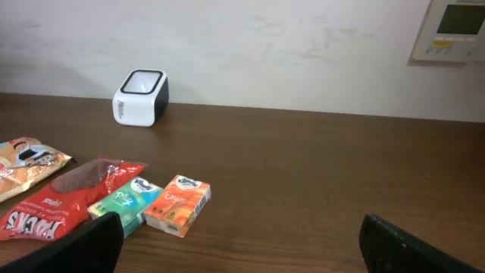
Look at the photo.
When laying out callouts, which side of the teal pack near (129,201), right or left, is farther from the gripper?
left
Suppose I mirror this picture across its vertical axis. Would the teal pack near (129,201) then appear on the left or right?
right
